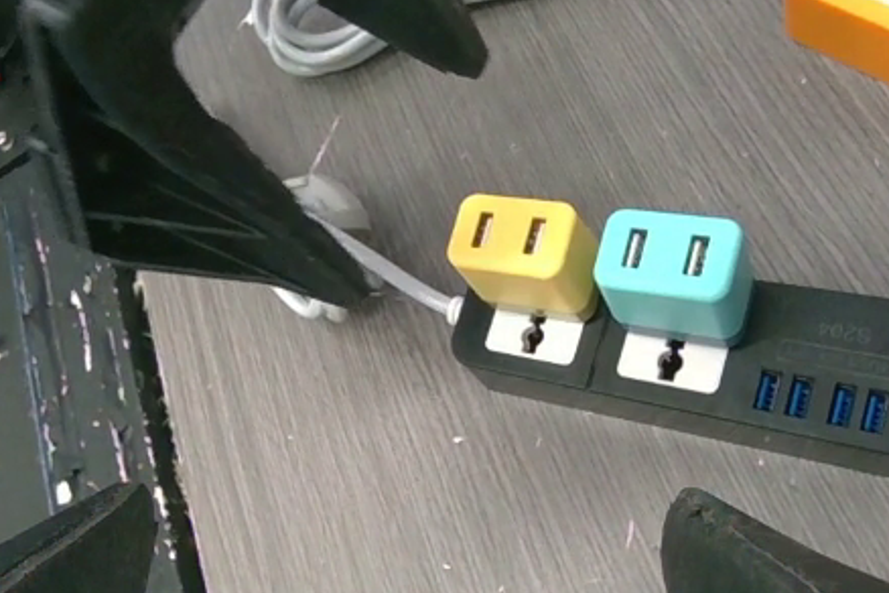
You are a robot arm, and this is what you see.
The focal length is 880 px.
If a text caption were centered exactly between the yellow plug @ (520,248) and the black power strip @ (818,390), on which side of the caption would the yellow plug @ (520,248) be: right or left? Answer in JSON.

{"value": "left"}

If I put my fingers on the left side of the black power strip, from the camera's view, are they between the black power strip and the teal plug @ (676,279)? Answer in JSON.

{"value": "yes"}

Would the test x < width / 2 evaluate to true for the teal plug @ (676,279)? Answer in JSON.

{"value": "no"}

